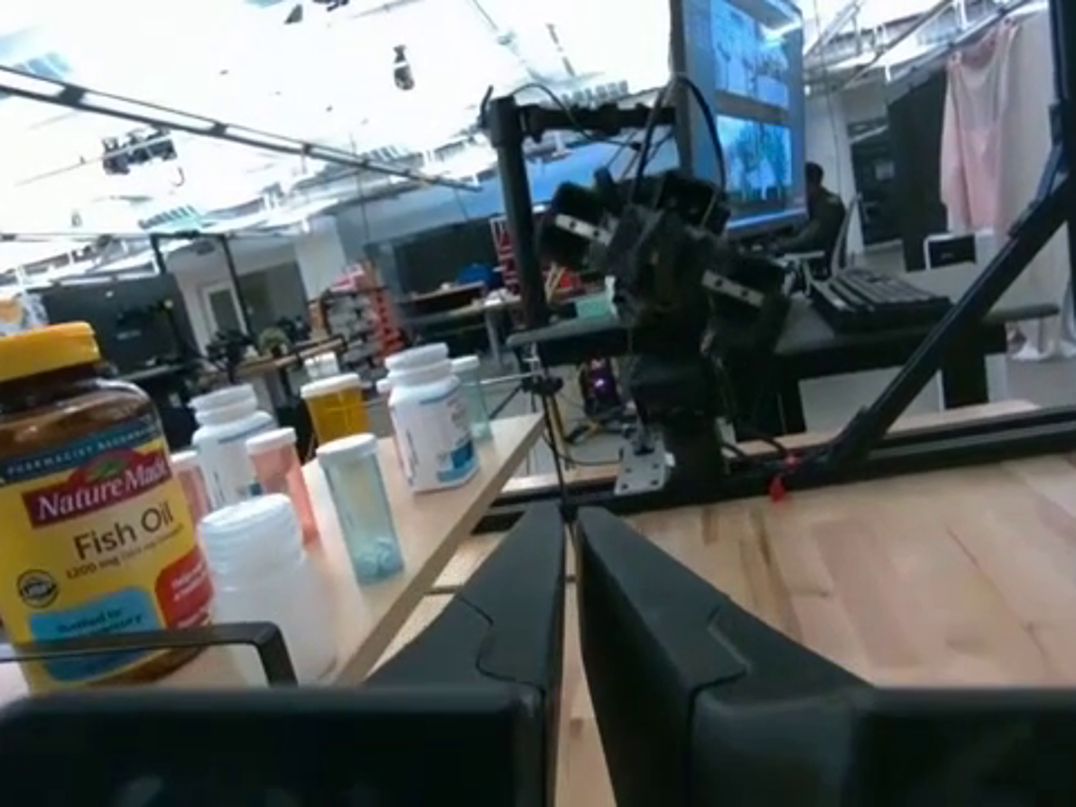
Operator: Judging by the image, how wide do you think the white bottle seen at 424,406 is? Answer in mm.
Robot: About 42 mm
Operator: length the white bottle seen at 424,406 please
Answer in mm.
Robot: About 81 mm
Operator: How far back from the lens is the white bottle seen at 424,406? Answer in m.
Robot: About 0.419 m
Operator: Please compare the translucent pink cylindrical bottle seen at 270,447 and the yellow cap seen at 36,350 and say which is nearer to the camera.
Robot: The yellow cap
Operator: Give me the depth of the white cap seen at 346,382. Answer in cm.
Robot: About 54.7 cm
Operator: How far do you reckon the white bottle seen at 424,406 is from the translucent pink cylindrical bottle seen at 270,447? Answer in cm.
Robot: About 8.9 cm
